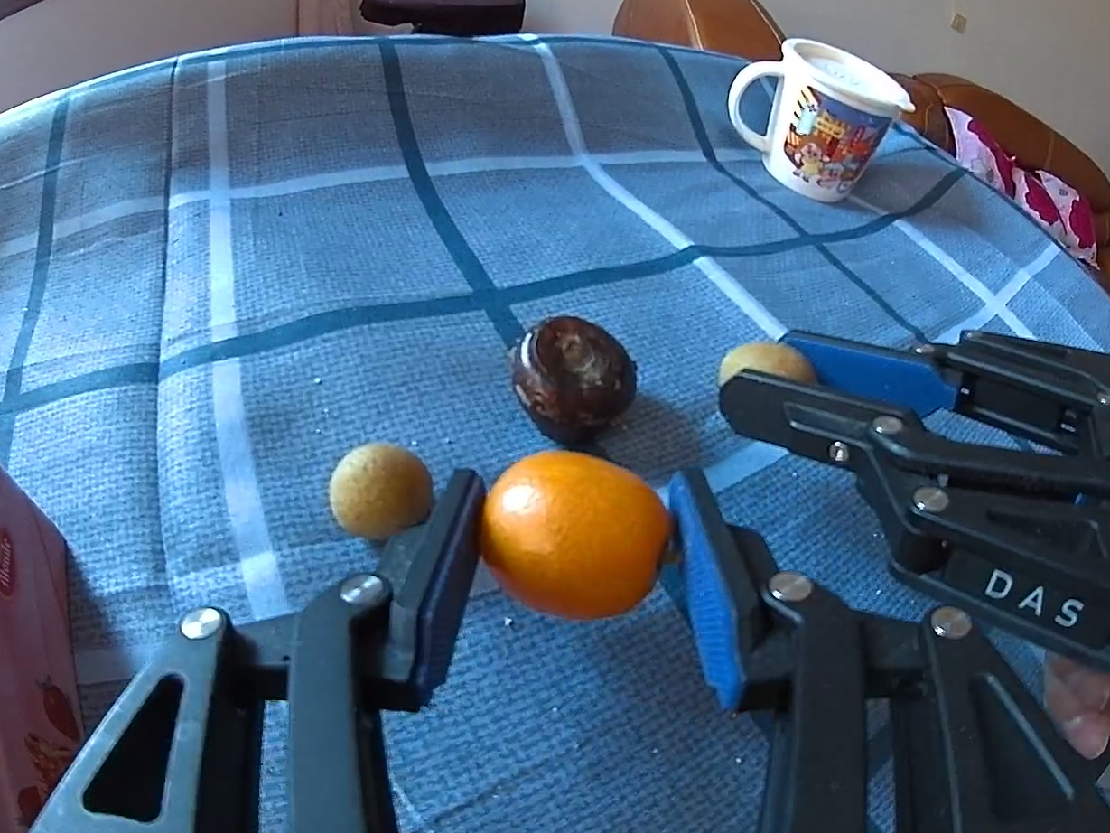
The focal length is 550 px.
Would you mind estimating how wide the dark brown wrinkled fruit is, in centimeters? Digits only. 3.9
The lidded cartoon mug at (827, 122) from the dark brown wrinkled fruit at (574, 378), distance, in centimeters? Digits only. 27.7
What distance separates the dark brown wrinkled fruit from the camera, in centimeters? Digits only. 16.6
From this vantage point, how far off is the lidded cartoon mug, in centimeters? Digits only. 32.0
